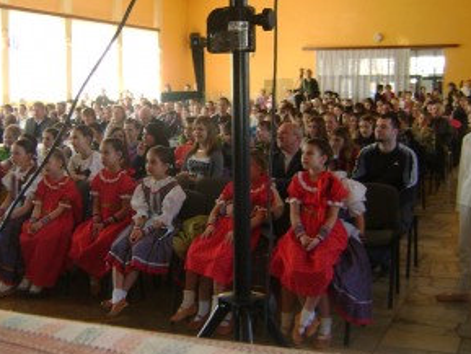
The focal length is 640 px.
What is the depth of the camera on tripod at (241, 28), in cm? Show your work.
Opposite edges: (206, 27), (274, 27)
Physical size: about 16.7 cm
Size in pixels = 274 - 206 = 68 px
Distance from the camera = focal length * physical size / size in pixels = 640 * 16.7 / 68 = 157.2 cm
